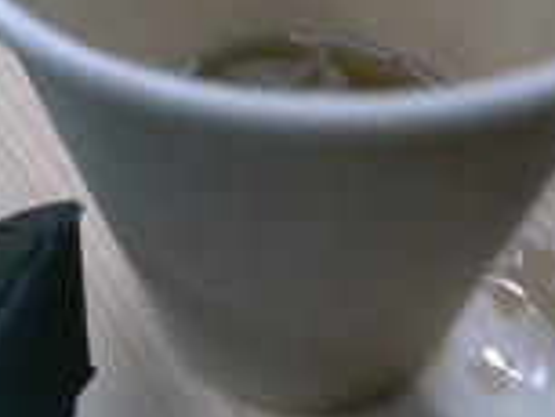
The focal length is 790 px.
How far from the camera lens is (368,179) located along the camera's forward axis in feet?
0.197

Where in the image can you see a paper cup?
(324, 99)

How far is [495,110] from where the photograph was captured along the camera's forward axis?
55 mm

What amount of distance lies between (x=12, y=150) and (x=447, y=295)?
9.6cm

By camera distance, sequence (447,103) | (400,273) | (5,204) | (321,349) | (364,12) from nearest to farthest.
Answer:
(447,103) < (400,273) < (321,349) < (364,12) < (5,204)

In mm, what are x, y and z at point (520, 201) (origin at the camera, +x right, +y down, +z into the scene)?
(24, -1, 78)

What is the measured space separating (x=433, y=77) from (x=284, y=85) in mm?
24

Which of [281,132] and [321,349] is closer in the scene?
[281,132]

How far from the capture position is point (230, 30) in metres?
0.127

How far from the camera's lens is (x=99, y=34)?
0.106 metres

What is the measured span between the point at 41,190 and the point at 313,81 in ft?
0.186

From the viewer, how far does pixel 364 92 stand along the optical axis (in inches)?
5.09

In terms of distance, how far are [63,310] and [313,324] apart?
2.8 centimetres

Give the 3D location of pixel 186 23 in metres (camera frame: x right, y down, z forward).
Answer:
(-0.014, -0.028, 0.120)

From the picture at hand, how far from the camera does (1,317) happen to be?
2.79 inches

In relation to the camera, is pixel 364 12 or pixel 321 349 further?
pixel 364 12

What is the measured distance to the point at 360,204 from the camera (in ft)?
0.209

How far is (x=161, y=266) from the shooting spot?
8.9 cm
